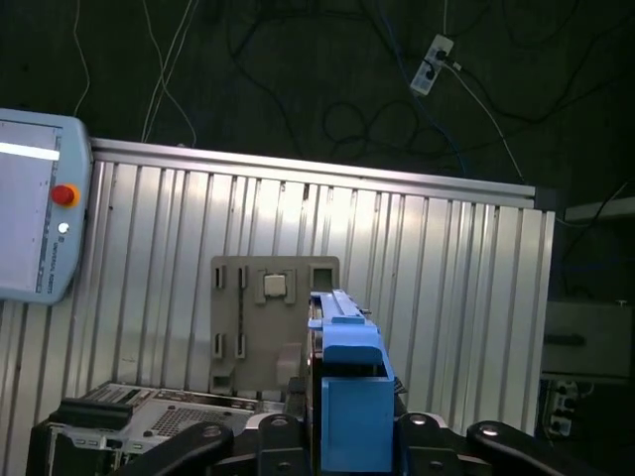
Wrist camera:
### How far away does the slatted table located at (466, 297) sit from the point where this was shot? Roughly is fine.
65 cm, roughly.

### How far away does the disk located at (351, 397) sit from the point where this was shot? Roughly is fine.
11 cm, roughly.

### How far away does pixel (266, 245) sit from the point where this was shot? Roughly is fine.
65 cm, roughly.

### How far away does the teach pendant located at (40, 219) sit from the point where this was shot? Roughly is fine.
61 cm, roughly.

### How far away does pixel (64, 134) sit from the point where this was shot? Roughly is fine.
61 cm, roughly.

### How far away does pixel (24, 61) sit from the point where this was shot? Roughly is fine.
152 cm, roughly.

